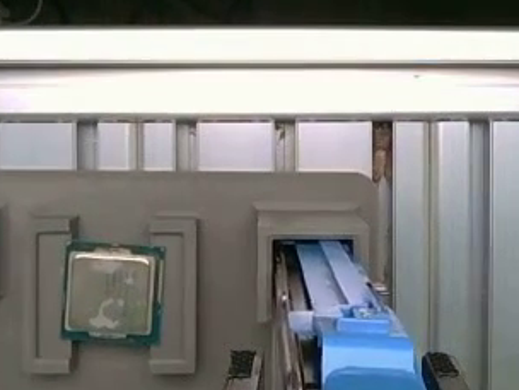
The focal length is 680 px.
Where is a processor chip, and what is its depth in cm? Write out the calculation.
Position in the image: (113, 291)
Edge pixels: (63, 290), (162, 296)
Size in the image = √((162 - 63)² + (296 - 290)²) = 99 px
Actual size ≈ 3.7 cm
Depth = focal length · actual size / size in the image = 680 · 3.7 / 99 = 25.4 cm
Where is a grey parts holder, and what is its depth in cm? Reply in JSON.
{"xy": [221, 214], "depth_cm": 26.4}
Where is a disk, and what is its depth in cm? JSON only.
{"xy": [333, 279], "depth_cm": 18.0}
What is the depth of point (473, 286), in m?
0.278
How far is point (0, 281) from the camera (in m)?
0.257
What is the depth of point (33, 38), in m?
0.269
